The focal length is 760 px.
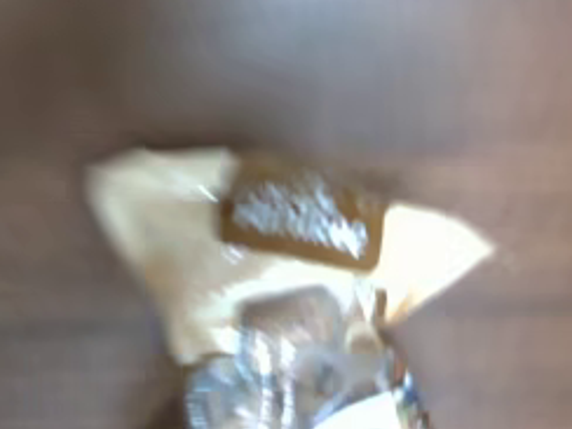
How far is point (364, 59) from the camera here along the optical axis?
1.084 ft

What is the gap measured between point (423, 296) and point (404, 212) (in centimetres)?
4.2

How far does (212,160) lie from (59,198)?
6.9 cm

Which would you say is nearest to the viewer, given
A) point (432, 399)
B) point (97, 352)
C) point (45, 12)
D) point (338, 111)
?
point (45, 12)

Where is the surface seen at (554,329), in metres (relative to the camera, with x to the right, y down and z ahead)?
(0.133, 0.057, 0.377)

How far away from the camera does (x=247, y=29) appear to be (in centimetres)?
32.2

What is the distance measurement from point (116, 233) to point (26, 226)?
39 mm

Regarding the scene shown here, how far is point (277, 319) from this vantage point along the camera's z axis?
1.043ft

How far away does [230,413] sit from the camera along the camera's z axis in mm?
320

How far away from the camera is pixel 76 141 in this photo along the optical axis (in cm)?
32.9

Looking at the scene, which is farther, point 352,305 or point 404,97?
point 404,97

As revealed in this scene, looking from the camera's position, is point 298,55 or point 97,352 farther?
point 97,352

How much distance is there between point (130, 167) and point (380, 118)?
0.370 ft

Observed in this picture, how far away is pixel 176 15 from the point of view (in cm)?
31.8

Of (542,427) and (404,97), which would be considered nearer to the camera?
(404,97)

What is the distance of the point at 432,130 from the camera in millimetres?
342

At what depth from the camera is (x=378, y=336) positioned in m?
0.325

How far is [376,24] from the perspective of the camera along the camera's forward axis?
1.071ft

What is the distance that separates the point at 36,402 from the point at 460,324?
0.205 metres

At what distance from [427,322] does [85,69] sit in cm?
19.7

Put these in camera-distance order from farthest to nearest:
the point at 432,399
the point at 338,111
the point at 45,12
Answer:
the point at 432,399 → the point at 338,111 → the point at 45,12

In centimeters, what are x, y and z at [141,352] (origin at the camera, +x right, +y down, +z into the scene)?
(-6.7, 6.4, 36.0)

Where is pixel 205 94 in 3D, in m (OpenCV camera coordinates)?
(-0.035, -0.052, 0.328)
